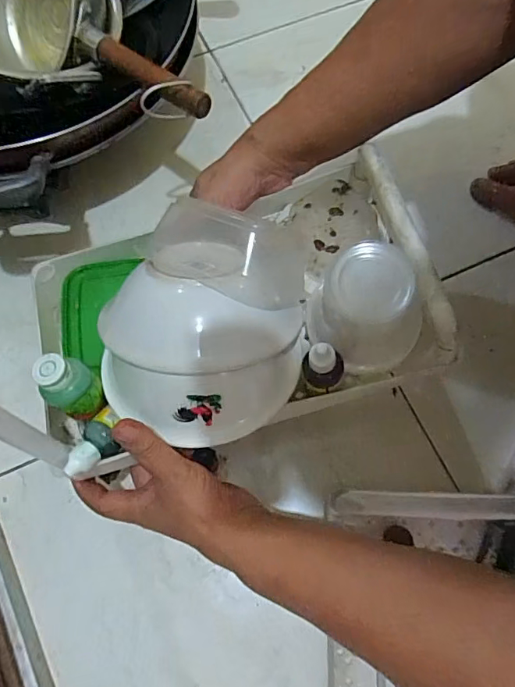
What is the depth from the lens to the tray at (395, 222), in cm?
37.9
